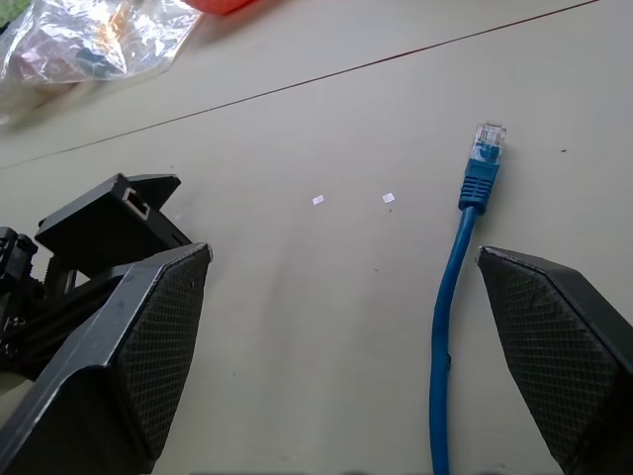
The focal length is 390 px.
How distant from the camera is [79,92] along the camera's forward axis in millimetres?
461

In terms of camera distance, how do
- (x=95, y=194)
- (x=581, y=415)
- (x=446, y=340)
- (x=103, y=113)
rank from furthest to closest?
(x=103, y=113) > (x=95, y=194) > (x=446, y=340) > (x=581, y=415)

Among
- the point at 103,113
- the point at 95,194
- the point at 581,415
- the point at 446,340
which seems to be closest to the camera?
the point at 581,415

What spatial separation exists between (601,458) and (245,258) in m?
0.157

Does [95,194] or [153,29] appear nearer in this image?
[95,194]

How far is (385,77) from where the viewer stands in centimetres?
22.7

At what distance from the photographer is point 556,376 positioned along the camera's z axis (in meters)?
0.069

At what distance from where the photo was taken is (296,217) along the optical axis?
0.195 meters

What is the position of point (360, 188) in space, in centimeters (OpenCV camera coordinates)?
(2.3, -2.3, 18.6)

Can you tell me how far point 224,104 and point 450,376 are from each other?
25.2 centimetres

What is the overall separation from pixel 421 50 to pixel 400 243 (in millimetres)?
133

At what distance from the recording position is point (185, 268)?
83mm

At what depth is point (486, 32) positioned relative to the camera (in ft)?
0.690

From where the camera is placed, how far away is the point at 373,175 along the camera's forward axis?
187mm

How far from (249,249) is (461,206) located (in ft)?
0.334

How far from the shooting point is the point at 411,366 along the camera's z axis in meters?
0.130

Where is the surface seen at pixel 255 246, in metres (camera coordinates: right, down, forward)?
(-0.028, 0.005, 0.196)

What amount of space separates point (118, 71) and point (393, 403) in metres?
0.449

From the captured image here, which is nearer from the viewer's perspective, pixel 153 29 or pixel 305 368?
pixel 305 368

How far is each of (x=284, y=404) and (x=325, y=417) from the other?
0.018 meters

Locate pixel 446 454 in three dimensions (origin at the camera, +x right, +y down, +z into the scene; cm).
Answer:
(3.8, 6.2, 10.9)

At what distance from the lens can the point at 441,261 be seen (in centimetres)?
14.6

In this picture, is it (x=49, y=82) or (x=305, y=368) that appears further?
(x=49, y=82)
